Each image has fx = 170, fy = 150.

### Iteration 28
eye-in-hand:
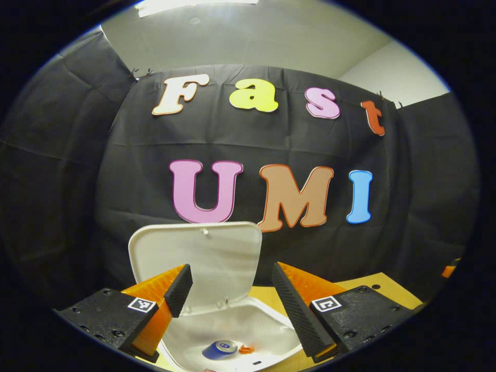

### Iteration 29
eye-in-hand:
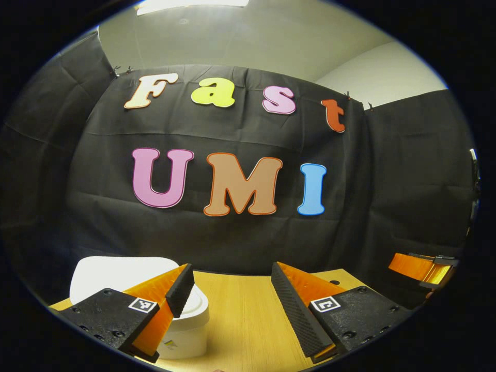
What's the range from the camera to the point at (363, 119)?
Approx. 82.3 centimeters.
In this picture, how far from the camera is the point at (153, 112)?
Approx. 61.9 centimeters.
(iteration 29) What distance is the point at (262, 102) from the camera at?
Approx. 73.2 centimeters.
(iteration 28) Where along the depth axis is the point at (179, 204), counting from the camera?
Approx. 60.2 centimeters.
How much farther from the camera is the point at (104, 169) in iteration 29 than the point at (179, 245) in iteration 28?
39.0 centimeters.
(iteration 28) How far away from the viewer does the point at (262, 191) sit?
Approx. 61.7 centimeters.
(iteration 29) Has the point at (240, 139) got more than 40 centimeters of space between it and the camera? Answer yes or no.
Yes.
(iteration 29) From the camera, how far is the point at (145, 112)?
Approx. 61.0 centimeters.
